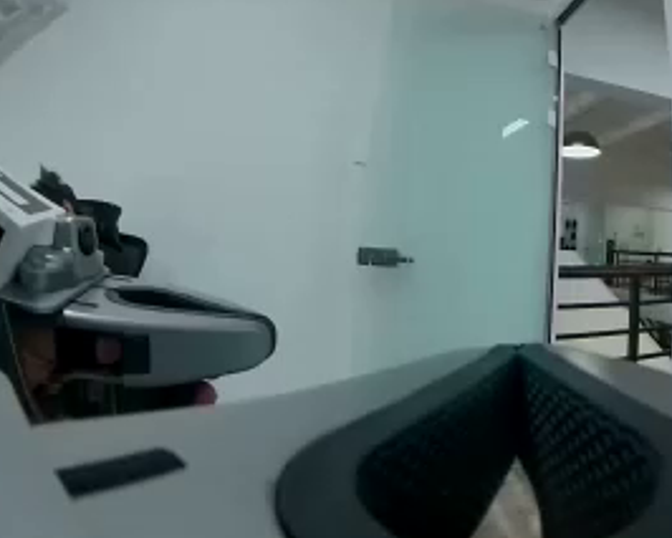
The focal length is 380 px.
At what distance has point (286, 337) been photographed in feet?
5.70

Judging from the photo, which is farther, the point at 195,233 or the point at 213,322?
the point at 195,233

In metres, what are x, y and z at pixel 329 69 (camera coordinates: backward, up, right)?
(-1.607, 0.858, -0.079)

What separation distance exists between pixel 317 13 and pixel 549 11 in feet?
3.94

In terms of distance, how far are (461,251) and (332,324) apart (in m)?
0.62

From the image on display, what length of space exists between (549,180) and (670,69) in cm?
87.3

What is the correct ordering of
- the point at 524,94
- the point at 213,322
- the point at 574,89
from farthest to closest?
1. the point at 574,89
2. the point at 524,94
3. the point at 213,322

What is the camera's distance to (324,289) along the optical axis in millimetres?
1689

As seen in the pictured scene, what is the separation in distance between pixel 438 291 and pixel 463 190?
451 millimetres

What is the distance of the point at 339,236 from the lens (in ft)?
5.45

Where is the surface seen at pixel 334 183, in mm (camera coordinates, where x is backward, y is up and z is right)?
(-1643, 353, -16)

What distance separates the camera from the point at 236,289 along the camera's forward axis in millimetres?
1754

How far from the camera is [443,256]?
5.272 ft

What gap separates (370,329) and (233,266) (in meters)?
0.62

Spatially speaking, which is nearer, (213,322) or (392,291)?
(213,322)

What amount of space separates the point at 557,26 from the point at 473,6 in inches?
18.43

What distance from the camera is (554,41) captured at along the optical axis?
1464mm

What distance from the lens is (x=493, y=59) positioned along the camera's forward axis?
1.50m

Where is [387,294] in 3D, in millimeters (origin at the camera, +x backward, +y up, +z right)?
(-1653, -108, 209)

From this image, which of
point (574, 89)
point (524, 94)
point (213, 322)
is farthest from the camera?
point (574, 89)

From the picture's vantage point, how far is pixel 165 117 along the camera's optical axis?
173.1cm

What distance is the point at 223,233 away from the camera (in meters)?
1.74

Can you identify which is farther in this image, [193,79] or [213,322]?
[193,79]
